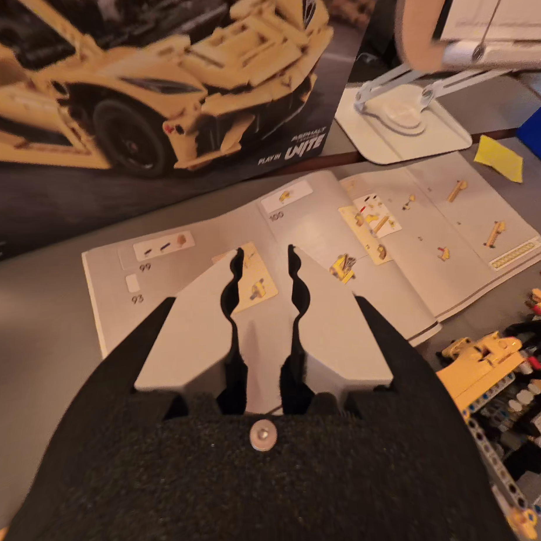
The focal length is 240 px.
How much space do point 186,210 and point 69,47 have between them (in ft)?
0.452

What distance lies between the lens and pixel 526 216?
34.0 centimetres

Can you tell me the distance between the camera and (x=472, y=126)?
16.53 inches

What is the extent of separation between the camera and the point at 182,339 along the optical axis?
0.076 meters

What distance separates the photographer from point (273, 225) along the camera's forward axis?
9.37 inches

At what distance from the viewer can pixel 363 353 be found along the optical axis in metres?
0.072

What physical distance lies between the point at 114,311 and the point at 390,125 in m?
0.441

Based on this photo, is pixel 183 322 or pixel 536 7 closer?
pixel 183 322

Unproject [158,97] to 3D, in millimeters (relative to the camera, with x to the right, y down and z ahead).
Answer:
(-77, -118, 161)

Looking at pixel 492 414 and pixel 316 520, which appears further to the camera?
pixel 492 414

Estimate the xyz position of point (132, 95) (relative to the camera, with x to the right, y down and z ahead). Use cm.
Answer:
(-8.9, -11.4, 15.2)

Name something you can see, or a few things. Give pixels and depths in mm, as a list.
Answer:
- grey table [42, 309]: 188 mm
- open instruction booklet [307, 242]: 228 mm
- set box [140, 90]: 153 mm
- part-built yellow-and-black car [486, 373]: 179 mm

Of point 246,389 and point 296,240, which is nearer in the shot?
point 246,389

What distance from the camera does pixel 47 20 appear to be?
11.2cm

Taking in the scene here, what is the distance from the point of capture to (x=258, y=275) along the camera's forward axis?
226 mm

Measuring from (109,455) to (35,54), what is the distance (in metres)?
0.183

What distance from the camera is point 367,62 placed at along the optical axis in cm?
180.1

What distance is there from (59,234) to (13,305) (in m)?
0.065
